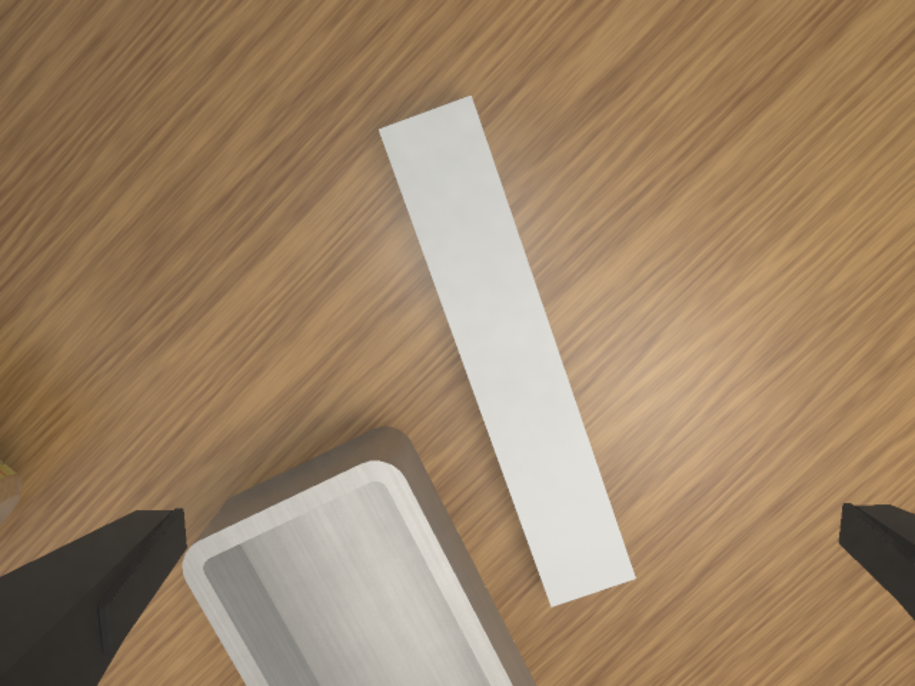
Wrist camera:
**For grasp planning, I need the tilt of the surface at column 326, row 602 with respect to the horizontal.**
0 degrees.

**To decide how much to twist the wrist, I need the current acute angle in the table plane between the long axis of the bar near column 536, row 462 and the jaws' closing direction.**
71 degrees.

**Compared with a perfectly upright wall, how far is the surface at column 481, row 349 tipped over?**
90 degrees.

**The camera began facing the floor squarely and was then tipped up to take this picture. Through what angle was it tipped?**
9 degrees.

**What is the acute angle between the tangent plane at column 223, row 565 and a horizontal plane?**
90 degrees.

